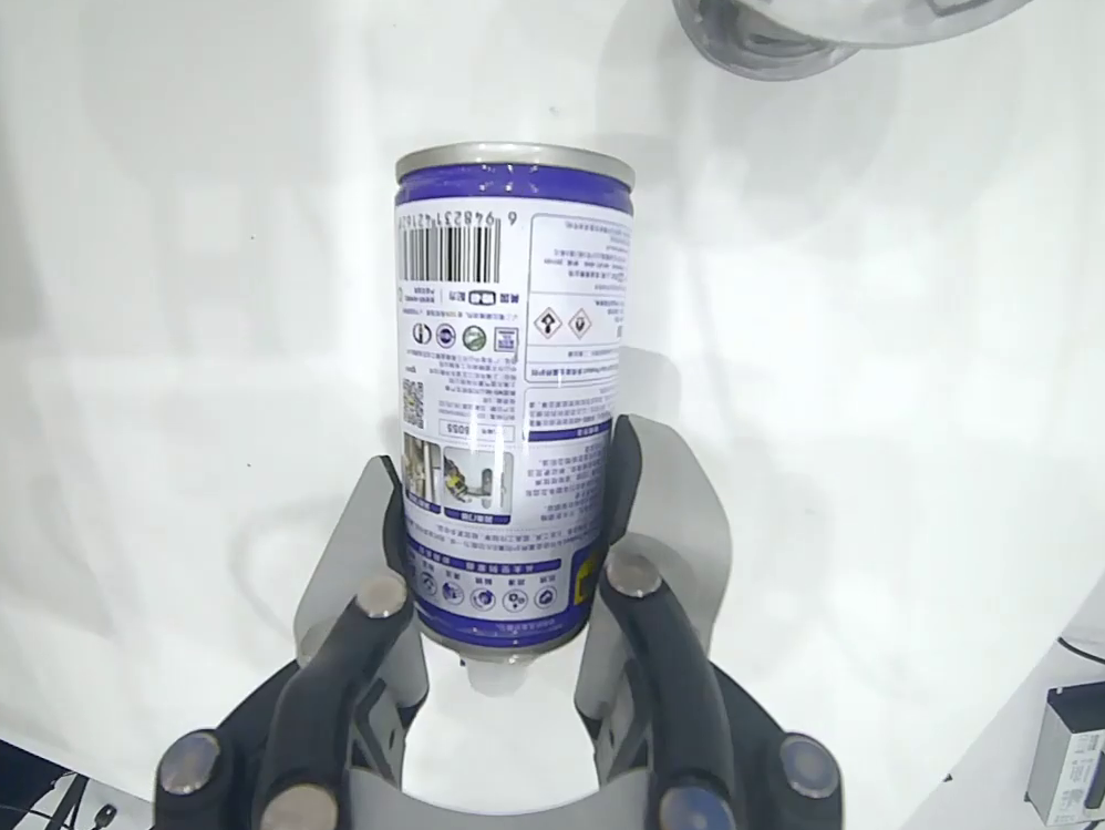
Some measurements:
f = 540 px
Tip to tip, the blue can measures about 9 centimetres.
The blue can is approximately 4 centimetres in width.
The blue can lies at roughly 8 centimetres from the camera.
